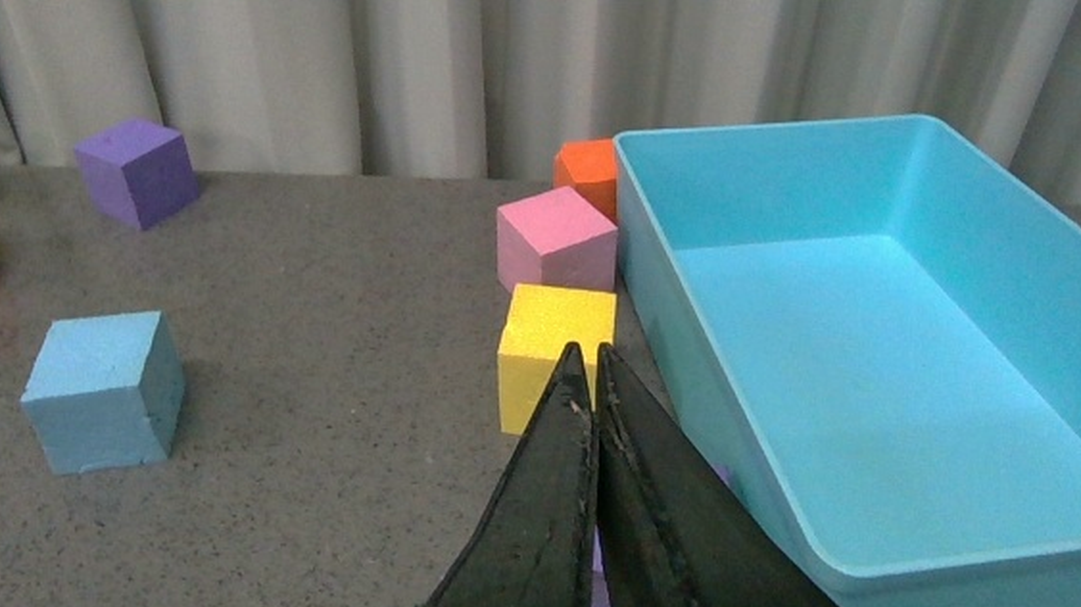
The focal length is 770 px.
Estimate the real-world distance between the purple cube located at (135,164) and the turquoise bin located at (882,331).
[A] 54.4 cm
[B] 31.3 cm
Answer: A
I'm about to grab the purple cube located at (135,164). How wide is it?
[A] 16.1 cm
[B] 8.4 cm
Answer: B
Between the purple cube located at (135,164) and the turquoise bin located at (882,331), which is nearer the lens?
[A] the purple cube
[B] the turquoise bin
Answer: B
